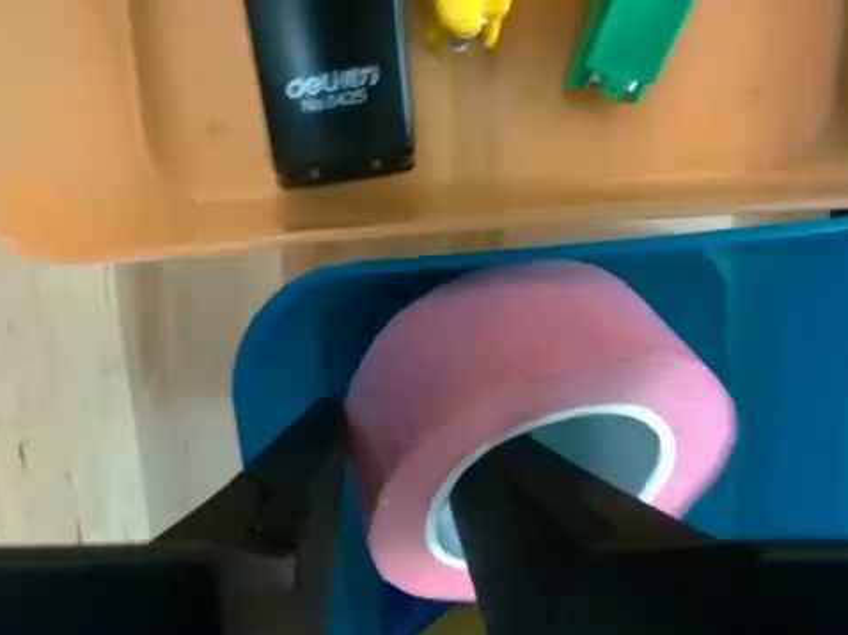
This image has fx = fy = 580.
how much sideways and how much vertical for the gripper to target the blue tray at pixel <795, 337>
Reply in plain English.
Lining up the fingers on the blue tray at pixel <795, 337> means moving them 0.102 meters right and 0.001 meters up.
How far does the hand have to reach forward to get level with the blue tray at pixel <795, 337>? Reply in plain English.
Measured along the approach axis, the fingertips are short of the blue tray at pixel <795, 337> by 0.036 meters.
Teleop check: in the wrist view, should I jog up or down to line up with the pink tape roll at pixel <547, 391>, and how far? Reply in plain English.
For the arm to point straight at the pink tape roll at pixel <547, 391>, its up/down shift in the gripper's own frame is 0.019 meters up.
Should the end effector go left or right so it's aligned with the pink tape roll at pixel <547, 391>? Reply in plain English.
The pink tape roll at pixel <547, 391> lies to the gripper's right.
